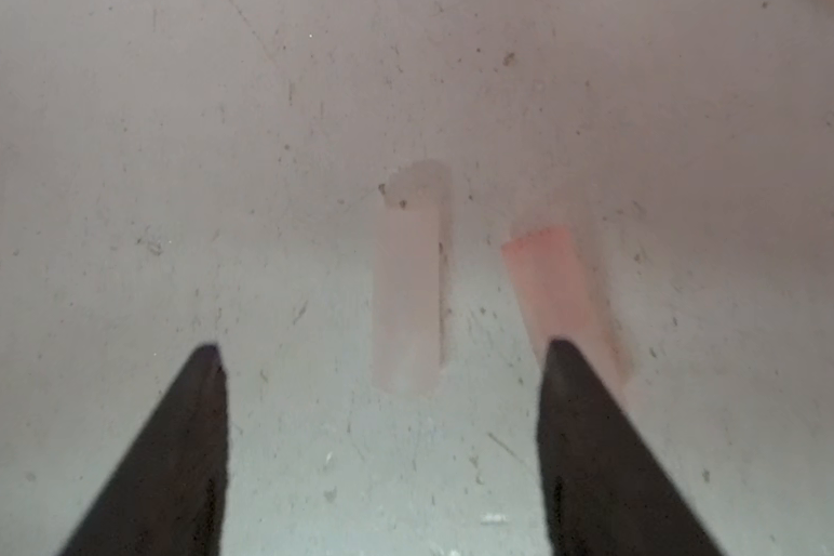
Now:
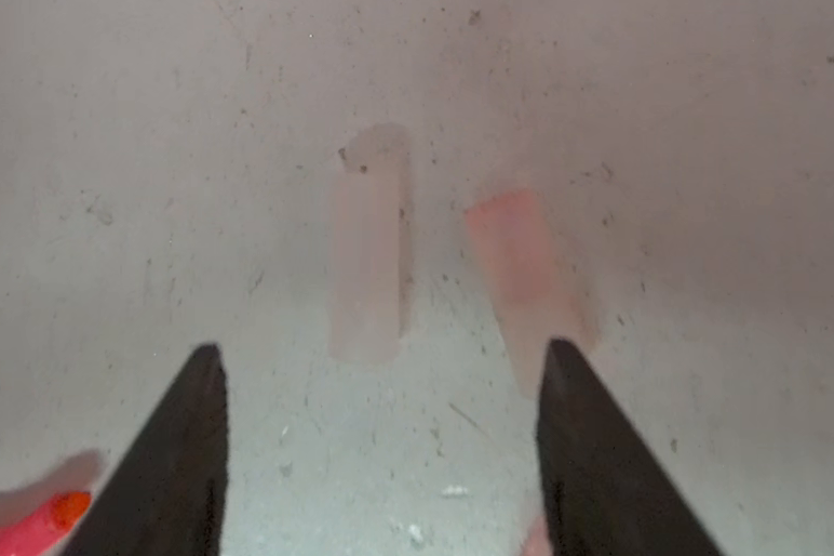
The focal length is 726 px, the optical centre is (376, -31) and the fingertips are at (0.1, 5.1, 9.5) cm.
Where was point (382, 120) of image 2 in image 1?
[421, 157]
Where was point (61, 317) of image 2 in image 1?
[112, 344]
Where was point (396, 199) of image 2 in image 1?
[435, 234]
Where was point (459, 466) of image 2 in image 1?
[497, 494]
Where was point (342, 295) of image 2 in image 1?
[384, 326]
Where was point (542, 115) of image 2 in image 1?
[575, 153]
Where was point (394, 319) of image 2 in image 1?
[434, 350]
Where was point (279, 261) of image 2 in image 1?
[322, 292]
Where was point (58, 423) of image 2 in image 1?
[111, 447]
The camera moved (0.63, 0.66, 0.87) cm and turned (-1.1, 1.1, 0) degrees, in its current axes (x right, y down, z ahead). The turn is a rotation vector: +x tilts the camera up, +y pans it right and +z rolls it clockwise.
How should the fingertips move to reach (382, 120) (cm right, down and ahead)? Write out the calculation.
In image 1: (421, 157)
Lens distortion: small
With the camera's turn undone = (421, 157) rotated by (1.1, -1.1, 0) degrees = (407, 142)
Parallax in x = 407 - 382 = 25 px
Pixels from centre = 407 - 376 = 31 px
Depth = (focal length * move right - pixels from centre * move ahead) / parallax = (726 * 0.63 - 31 * 0.87) / 25 = (457.38 - 26.97) / 25 = 430.41 / 25 = 17.2 cm
Right of the camera ~ 0.1 cm
Down from the camera ~ 3.3 cm
Offset = (right, down, depth) - fingertips = (0.1, 3.3, 17.2) - (0.1, 5.1, 9.5) = (0.0, -1.8, 7.7) cm
Between the fingers? no
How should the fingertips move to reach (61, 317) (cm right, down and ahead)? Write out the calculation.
In image 1: (112, 344)
Lens distortion: small
With the camera's turn undone = (112, 344) rotated by (1.1, -1.1, 0) degrees = (99, 329)
Parallax in x = 99 - 61 = 38 px
Pixels from centre = 99 - 376 = -277 px
Depth = (focal length * move right - pixels from centre * move ahead) / parallax = (726 * 0.63 - (-277) * 0.87) / 38 = (457.38 - (-240.99)) / 38 = 698.37 / 38 = 18.4 cm
Right of the camera ~ -8.0 cm
Down from the camera ~ 8.2 cm
Offset = (right, down, depth) - fingertips = (-8.0, 8.2, 18.4) - (0.1, 5.1, 9.5) = (-8.1, 3.1, 8.9) cm
Between the fingers? no
